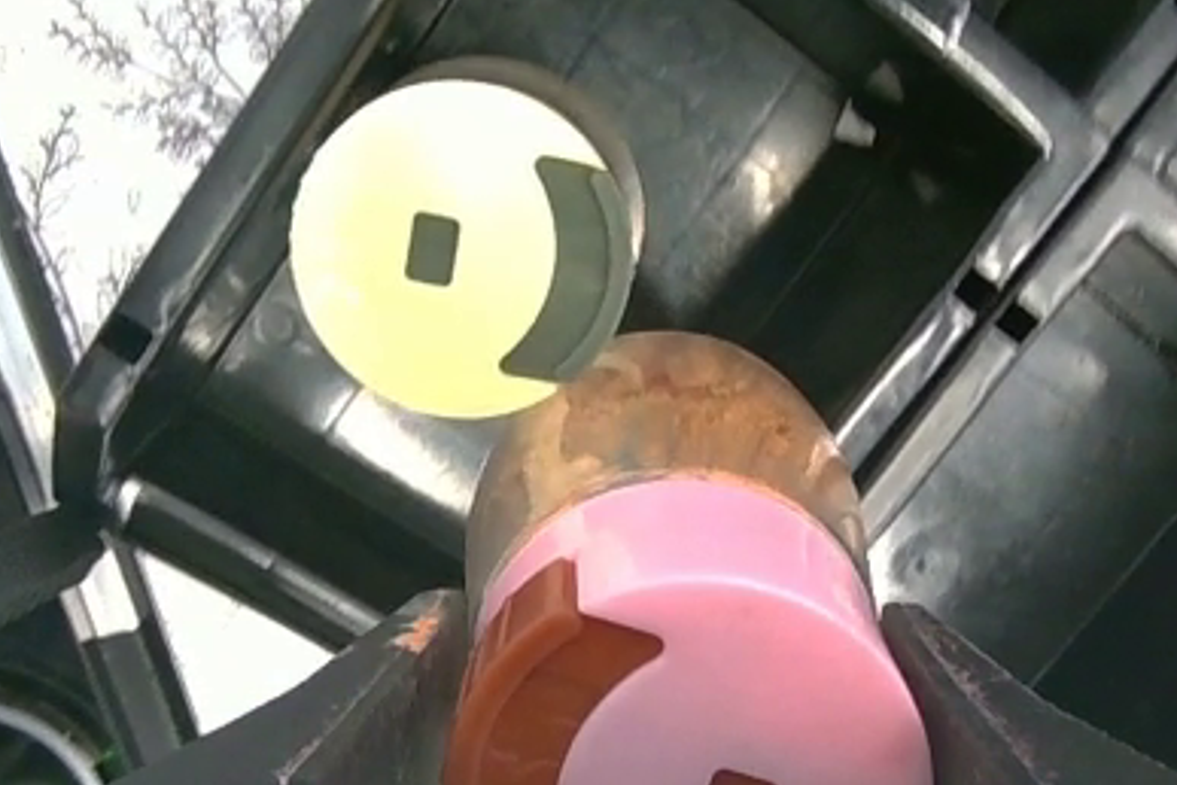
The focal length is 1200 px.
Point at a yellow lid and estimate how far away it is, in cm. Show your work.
Location: (457, 214)
Edges: (463, 80), (463, 415)
Span in pixels = 415 - 80 = 335 px
Physical span ≈ 4.7 cm
Depth = focal length · physical span / span in pixels = 1200 · 4.7 / 335 = 16.8 cm
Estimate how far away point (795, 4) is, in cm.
22.6
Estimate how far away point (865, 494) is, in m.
0.216
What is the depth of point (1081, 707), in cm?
30.5
